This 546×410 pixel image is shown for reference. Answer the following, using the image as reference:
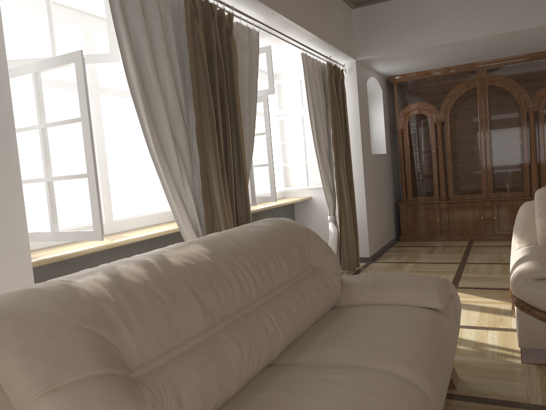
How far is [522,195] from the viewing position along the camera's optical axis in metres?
5.98

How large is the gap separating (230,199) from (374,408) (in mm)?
1907

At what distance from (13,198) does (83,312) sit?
1.23 m

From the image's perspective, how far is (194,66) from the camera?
271cm

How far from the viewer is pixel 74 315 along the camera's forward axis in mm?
1145

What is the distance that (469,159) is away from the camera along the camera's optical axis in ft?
20.4

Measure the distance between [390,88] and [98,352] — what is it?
6.48 m

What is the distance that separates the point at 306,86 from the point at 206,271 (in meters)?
3.15

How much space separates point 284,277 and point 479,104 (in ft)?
16.8

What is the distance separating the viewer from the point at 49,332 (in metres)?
1.08

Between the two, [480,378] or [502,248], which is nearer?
[480,378]

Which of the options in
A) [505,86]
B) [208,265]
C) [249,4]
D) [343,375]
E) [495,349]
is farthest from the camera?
[505,86]

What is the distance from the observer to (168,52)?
2.61 metres

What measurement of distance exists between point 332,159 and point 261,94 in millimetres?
1243

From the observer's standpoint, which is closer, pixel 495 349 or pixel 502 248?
pixel 495 349

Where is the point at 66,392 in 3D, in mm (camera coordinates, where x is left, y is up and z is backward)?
(436, -396, -998)

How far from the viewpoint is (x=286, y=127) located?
576 centimetres

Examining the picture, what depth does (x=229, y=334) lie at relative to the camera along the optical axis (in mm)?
1513

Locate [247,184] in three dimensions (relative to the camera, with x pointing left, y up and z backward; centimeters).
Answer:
(17, 13, -309)

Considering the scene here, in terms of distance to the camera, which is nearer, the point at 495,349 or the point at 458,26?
the point at 495,349

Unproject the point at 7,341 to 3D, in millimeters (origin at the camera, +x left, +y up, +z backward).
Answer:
(584, -299, -1039)

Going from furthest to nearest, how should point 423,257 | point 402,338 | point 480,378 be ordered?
point 423,257, point 480,378, point 402,338

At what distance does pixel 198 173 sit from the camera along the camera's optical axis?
2876 mm
